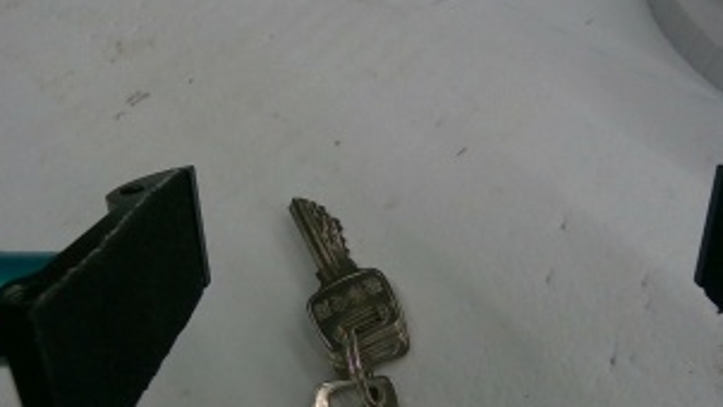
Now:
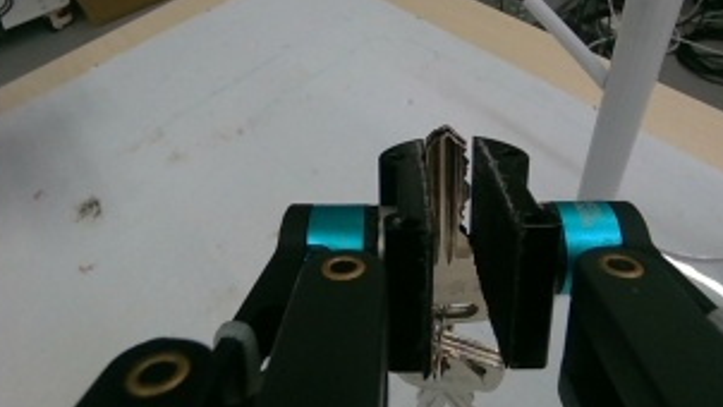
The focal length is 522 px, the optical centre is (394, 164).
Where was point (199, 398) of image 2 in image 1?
on the gripper
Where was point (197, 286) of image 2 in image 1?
out of view
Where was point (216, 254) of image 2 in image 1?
out of view
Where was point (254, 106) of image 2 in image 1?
out of view
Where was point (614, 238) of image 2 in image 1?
on the gripper
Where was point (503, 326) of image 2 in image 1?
on the gripper
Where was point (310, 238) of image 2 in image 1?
on the gripper
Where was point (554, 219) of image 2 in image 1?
on the gripper
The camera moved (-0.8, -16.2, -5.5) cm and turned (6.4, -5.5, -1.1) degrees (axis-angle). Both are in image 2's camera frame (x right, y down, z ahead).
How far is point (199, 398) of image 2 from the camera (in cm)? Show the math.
In image 1: it moves with the camera, so can't triangulate
Depth by eye ≈ 5.1 cm
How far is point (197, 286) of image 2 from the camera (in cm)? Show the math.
In image 1: out of view, so can't triangulate
Depth by eye ≈ 34.4 cm
